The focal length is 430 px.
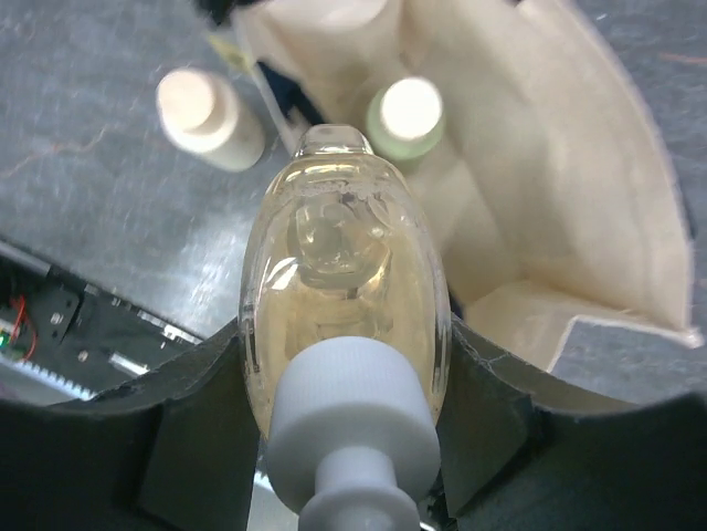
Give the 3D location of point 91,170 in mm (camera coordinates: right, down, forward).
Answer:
(-305, -112, 497)

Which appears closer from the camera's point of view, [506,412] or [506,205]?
[506,412]

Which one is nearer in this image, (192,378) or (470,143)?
(192,378)

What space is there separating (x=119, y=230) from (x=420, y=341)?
49.1cm

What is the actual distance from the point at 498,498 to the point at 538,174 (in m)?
0.351

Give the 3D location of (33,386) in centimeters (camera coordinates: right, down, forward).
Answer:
(-38.4, 14.3, 51.2)

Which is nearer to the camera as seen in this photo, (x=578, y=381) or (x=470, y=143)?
(x=470, y=143)

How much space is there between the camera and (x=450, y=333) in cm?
11.1

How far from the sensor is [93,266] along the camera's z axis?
0.505 m

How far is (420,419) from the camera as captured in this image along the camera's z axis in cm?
8.2

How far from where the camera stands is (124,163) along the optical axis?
19.57 inches

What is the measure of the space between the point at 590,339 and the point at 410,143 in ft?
1.118

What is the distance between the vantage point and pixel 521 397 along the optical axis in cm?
7.1

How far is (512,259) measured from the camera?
19.97 inches

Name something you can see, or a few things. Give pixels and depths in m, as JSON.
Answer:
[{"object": "amber flat bottle", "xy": [343, 277], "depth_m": 0.112}]

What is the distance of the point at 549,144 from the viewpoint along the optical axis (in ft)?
1.152

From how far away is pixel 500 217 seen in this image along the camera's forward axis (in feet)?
1.621

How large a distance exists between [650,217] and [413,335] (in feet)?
0.794
